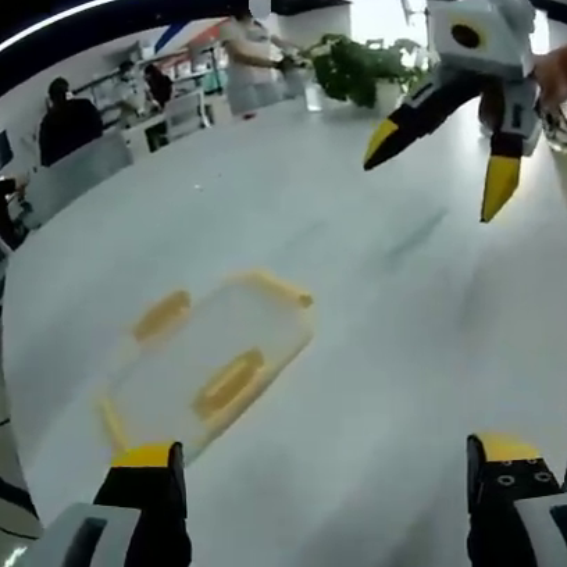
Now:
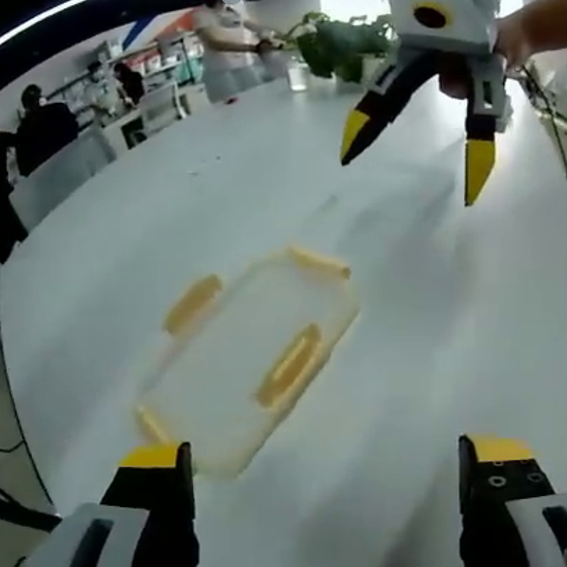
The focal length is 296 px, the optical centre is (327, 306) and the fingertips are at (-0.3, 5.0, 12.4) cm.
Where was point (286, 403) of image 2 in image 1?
[226, 417]
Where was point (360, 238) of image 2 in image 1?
[335, 265]
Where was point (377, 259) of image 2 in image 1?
[347, 286]
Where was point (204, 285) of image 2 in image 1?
[173, 300]
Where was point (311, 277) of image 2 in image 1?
[272, 302]
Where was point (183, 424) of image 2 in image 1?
[137, 424]
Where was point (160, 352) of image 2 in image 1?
[129, 355]
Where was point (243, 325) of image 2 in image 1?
[203, 341]
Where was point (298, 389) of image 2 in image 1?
[240, 406]
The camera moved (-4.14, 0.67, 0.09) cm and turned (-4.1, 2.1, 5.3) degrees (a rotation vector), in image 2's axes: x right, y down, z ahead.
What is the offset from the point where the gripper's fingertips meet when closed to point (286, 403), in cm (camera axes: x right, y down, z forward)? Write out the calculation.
Match in image 1: (226, 417)
Lens distortion: too large to triangulate
Depth by eye ≈ 17.7 cm
Right of the camera ≈ -2.5 cm
Down from the camera ≈ 6.1 cm
From the fingertips = (right, down, depth) - fingertips = (-2.5, 6.1, 17.7) - (-0.3, 5.0, 12.4) = (-2.2, 1.1, 5.3) cm
Between the fingers? no
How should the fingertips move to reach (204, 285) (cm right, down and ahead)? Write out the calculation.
Match in image 1: (173, 300)
Lens distortion: too large to triangulate
Depth by eye ≈ 21.4 cm
Right of the camera ≈ -9.4 cm
Down from the camera ≈ -1.6 cm
From the fingertips = (right, down, depth) - fingertips = (-9.4, -1.6, 21.4) - (-0.3, 5.0, 12.4) = (-9.1, -6.6, 9.0) cm
Between the fingers? no
